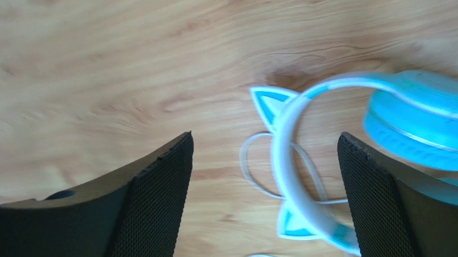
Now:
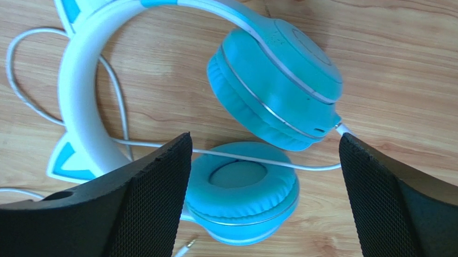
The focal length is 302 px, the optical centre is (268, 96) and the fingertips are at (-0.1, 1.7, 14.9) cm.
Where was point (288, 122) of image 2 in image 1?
[441, 144]
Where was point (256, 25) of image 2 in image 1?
[387, 81]
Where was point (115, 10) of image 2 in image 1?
[293, 107]
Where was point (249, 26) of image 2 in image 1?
[382, 84]
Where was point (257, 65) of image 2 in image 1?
[394, 110]
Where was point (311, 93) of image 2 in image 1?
[449, 116]
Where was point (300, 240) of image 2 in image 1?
out of view
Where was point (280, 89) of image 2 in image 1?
[422, 121]
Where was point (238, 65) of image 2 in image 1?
[385, 115]
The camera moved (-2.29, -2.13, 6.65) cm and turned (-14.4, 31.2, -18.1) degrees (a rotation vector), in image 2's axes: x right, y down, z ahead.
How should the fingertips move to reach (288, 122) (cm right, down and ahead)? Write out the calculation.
Match in image 1: (441, 144)
Lens distortion: small
Without the rotation = (441, 144) rotated by (14.4, -31.2, 18.1) degrees = (253, 86)
Shift in y = 86 - 122 = -36 px
Pixels from centre = 86 - 96 = -10 px
Depth = (focal length * move down - pixels from centre * move ahead) / shift = (302 * (-2.13) - (-10) * 6.65) / (-36) = (-643.26 - (-66.5)) / (-36) = -576.76 / (-36) = 16.0 cm
Right of the camera = (x - centre x) * depth / focal length = (288 - 268) * 16.0 / 302 = 1.1 cm
Down from the camera = (y - centre y) * depth / focal length = (122 - 96) * 16.0 / 302 = 1.4 cm
From the fingertips = (right, down, depth) - fingertips = (1.1, 1.4, 16.0) - (-0.1, 1.7, 14.9) = (1.2, -0.3, 1.1) cm
Between the fingers? maybe
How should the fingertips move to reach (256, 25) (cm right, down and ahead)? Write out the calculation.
Match in image 1: (387, 81)
Lens distortion: small
Without the rotation = (387, 81) rotated by (14.4, -31.2, 18.1) degrees = (230, 17)
Shift in x = 230 - 256 = -26 px
Pixels from centre = 230 - 268 = -38 px
Depth = (focal length * move right - pixels from centre * move ahead) / shift = (302 * (-2.29) - (-38) * 6.65) / (-26) = (-691.58 - (-252.7)) / (-26) = -438.88 / (-26) = 16.9 cm
Right of the camera = (x - centre x) * depth / focal length = (256 - 268) * 16.9 / 302 = -0.7 cm
Down from the camera = (y - centre y) * depth / focal length = (25 - 96) * 16.9 / 302 = -4.0 cm
From the fingertips = (right, down, depth) - fingertips = (-0.7, -4.0, 16.9) - (-0.1, 1.7, 14.9) = (-0.6, -5.7, 2.0) cm
Between the fingers? no
